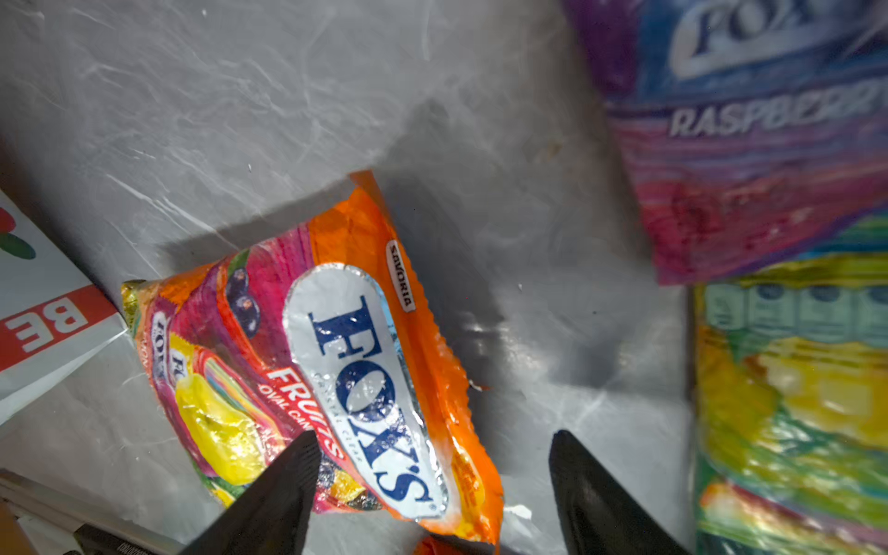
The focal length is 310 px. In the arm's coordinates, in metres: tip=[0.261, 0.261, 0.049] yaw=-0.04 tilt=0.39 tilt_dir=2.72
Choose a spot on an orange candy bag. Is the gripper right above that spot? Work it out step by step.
Orange candy bag: pixel (288, 340)
Spot straight below the gripper: (434, 436)
Error right in the image ≈ -0.046 m
Error up in the image ≈ 0.026 m
Image right, in the arm's axes = (cos(yaw), sin(yaw)) = (cos(-0.04), sin(-0.04)) = (0.999, -0.040)
Image up, in the arm's axes = (-sin(yaw), cos(yaw)) = (0.040, 0.999)
Move = error right × image right + error up × image up = -0.046 × (0.999, -0.040) + 0.026 × (0.040, 0.999) = (-0.045, 0.028) m
Goal = tip + move = (0.261, 0.261) + (-0.045, 0.028) = (0.216, 0.289) m
Length of the move = √((-0.045)² + 0.028²) = 0.053 m
Lined up (within 0.02 m)? 0.053 ≥ 0.02, so no
